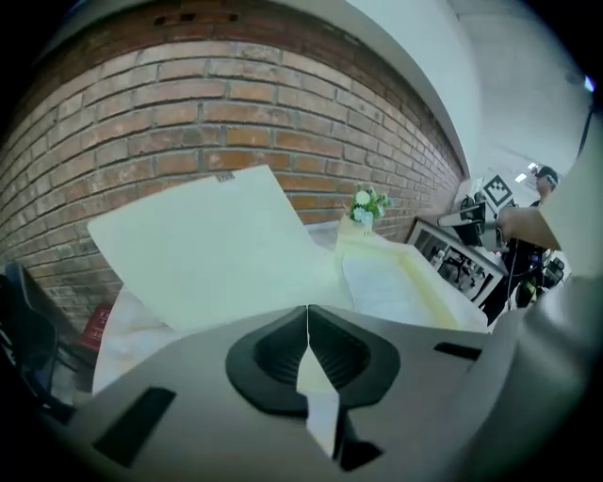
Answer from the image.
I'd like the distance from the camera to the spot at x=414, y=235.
102.8 cm

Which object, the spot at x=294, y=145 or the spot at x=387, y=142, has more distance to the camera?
the spot at x=387, y=142

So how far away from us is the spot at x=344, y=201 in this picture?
55.0 cm

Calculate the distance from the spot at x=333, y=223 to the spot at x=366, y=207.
20.5 cm

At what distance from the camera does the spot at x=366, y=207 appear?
36.7 cm

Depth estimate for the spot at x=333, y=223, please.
56.4 cm

